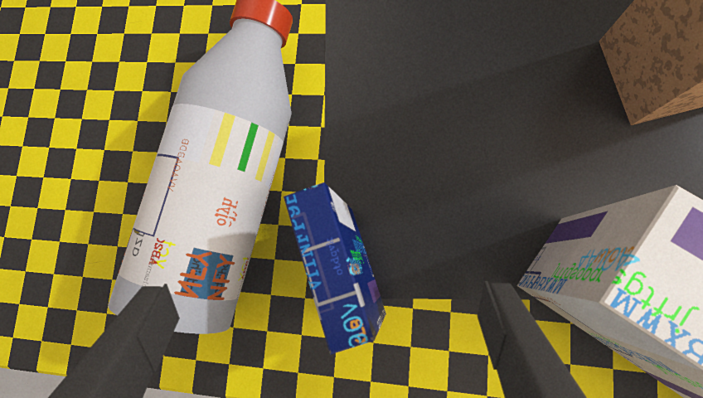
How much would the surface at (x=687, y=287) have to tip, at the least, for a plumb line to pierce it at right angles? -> 0 degrees
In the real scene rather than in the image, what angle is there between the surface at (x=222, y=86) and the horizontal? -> 11 degrees
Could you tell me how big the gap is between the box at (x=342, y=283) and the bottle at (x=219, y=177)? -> 2.6 centimetres
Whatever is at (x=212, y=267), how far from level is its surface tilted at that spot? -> 49 degrees
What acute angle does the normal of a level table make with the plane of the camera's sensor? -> 78 degrees
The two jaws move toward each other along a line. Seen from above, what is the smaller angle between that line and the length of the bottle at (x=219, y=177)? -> 75 degrees
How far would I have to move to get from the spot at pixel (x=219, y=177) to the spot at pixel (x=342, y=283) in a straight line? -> 7.8 centimetres
